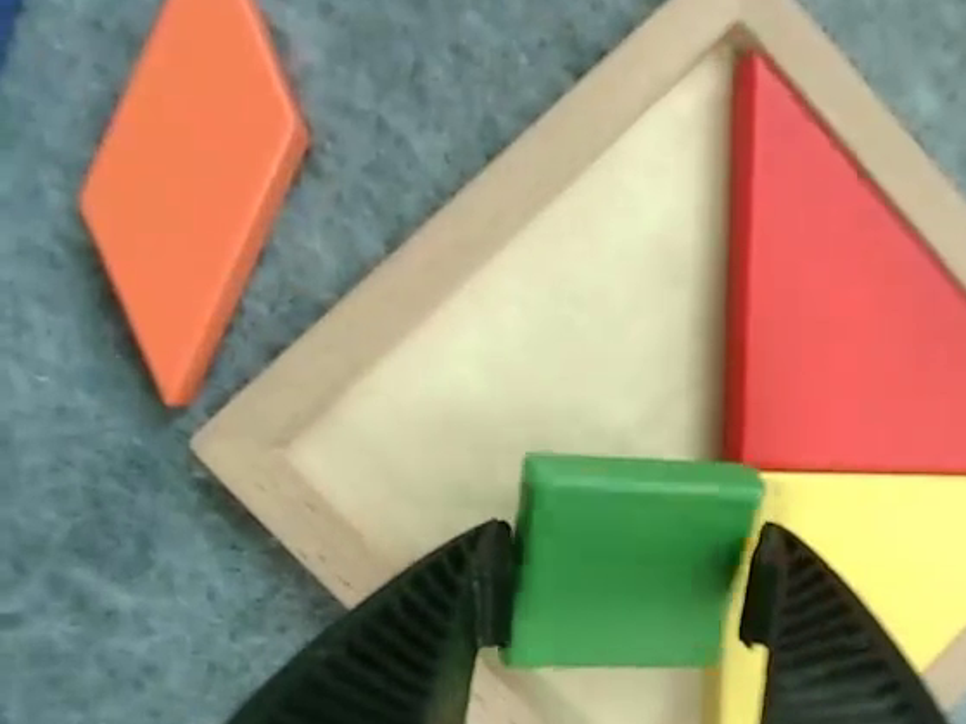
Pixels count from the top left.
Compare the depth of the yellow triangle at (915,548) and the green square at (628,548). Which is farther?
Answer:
the yellow triangle
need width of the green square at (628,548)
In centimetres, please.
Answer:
about 3.2 cm
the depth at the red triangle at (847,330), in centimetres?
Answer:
about 13.1 cm
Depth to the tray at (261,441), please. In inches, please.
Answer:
about 4.7 in
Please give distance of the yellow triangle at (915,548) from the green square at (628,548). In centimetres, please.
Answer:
about 5.5 cm
